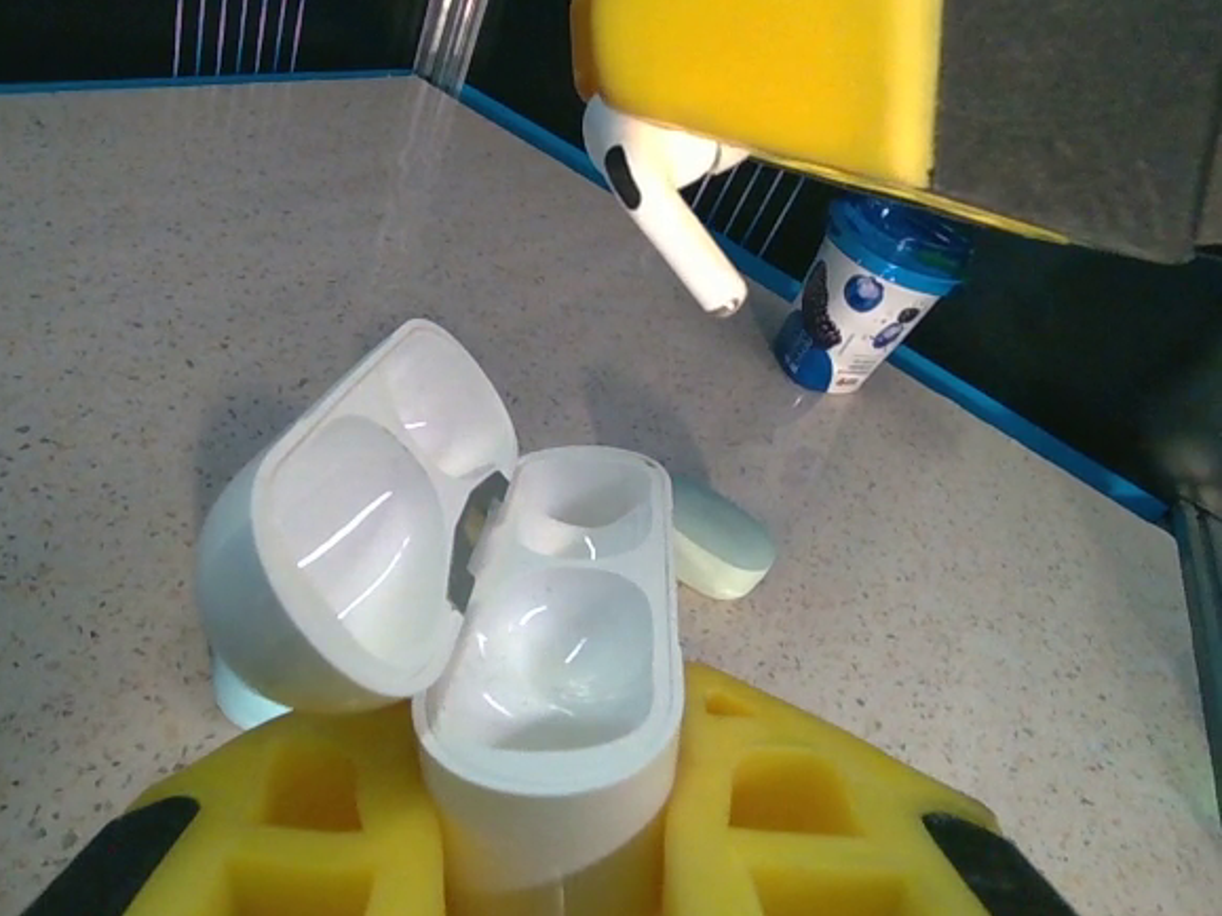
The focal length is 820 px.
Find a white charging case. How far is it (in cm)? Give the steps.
Position in the image: (357, 587)
Edge pixels: (262, 452), (674, 763)
Apparent size = √((674 - 262)² + (763 - 452)²) = 516 px
Physical size ≈ 3.9 cm
Distance from the camera = focal length × physical size / apparent size = 820 × 3.9 / 516 = 6.2 cm
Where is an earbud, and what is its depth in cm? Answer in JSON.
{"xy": [646, 163], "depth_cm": 9.6}
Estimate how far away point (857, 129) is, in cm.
8.0
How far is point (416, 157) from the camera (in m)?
0.601
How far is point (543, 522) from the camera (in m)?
0.089
